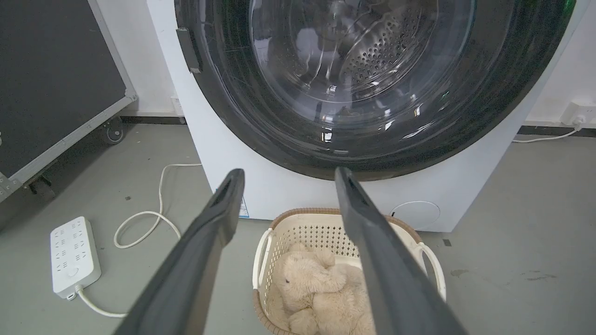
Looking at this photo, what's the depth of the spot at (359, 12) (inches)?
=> 13.2
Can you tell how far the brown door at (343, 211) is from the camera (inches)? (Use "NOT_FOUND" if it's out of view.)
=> NOT_FOUND
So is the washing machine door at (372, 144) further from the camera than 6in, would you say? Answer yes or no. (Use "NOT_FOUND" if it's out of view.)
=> Yes.
